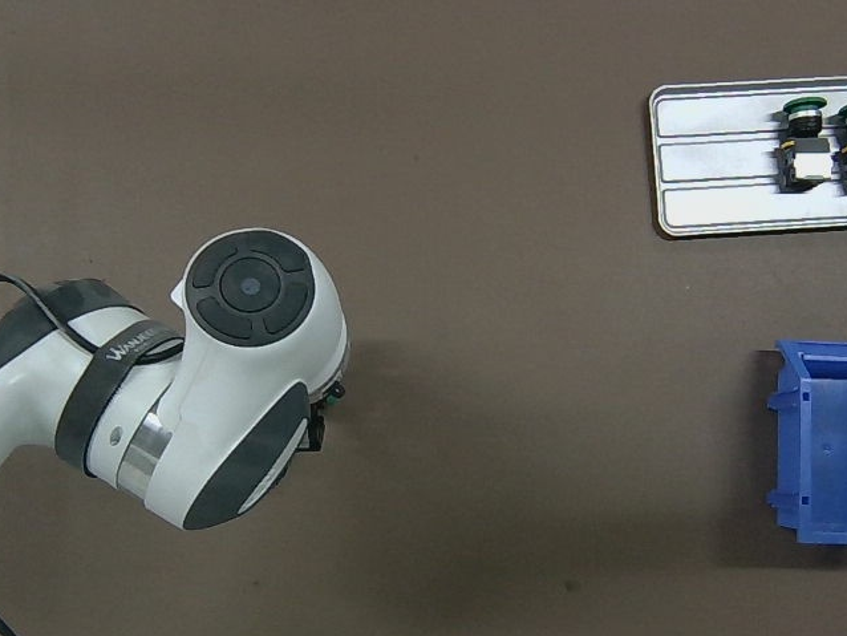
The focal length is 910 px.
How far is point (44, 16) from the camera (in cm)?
88.0
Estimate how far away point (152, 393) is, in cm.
50.2
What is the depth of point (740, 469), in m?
0.85
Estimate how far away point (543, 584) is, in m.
0.84
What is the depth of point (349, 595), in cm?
83.9
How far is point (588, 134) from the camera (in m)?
0.88
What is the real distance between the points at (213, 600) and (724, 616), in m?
0.47
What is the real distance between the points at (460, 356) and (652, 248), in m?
0.21
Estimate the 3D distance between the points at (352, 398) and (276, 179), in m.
0.23
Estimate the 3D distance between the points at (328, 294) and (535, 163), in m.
0.43
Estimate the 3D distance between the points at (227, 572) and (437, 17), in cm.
56.7
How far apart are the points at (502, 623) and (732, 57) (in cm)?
58.5
